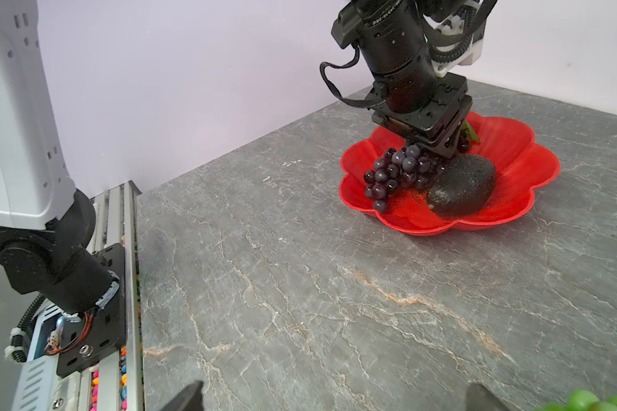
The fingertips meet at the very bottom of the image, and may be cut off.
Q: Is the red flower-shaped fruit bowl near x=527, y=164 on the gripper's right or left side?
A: right
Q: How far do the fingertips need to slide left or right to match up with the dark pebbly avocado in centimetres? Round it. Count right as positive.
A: +14
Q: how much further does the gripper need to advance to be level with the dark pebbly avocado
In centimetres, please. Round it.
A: 25
